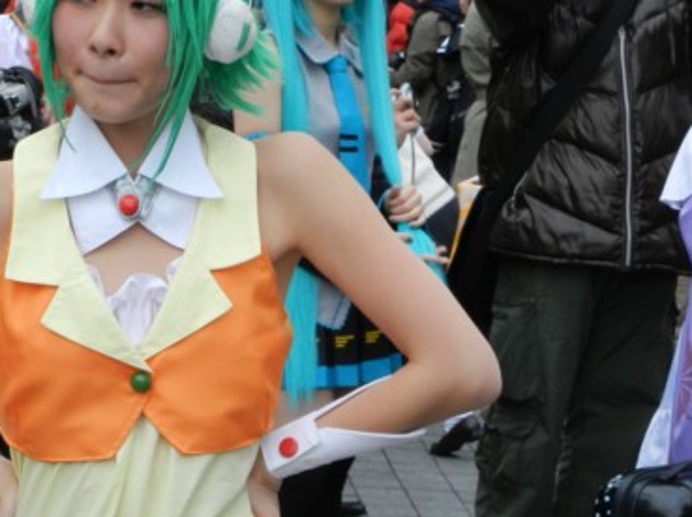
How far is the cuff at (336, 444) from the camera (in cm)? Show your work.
Edges: (271, 478), (424, 428)
Actual size: about 15.1 cm
Apparent size = sqrt((424 - 271)^2 + (478 - 428)^2) = 161 px
Focal length: about 2600 px
Depth = focal length * actual size / apparent size = 2600 * 15.1 / 161 = 243.9 cm
